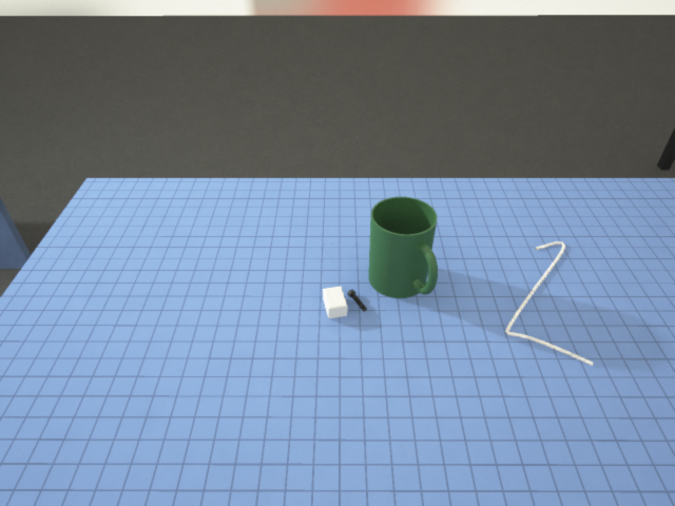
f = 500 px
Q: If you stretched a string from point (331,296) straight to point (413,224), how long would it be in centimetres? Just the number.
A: 13.4
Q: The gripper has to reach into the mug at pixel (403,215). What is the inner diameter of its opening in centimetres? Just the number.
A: 6.9
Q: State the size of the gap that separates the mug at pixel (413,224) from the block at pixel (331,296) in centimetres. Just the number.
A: 4.1
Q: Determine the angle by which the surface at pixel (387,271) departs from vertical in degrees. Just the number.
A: 1
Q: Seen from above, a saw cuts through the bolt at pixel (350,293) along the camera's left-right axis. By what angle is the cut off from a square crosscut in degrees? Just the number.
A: 29
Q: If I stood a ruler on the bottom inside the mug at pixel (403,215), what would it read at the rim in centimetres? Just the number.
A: 8.8
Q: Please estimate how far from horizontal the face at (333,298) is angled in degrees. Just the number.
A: 0
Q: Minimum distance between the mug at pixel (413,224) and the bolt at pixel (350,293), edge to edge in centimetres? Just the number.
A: 2.5
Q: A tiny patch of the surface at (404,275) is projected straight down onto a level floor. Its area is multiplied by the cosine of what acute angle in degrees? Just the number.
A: 89
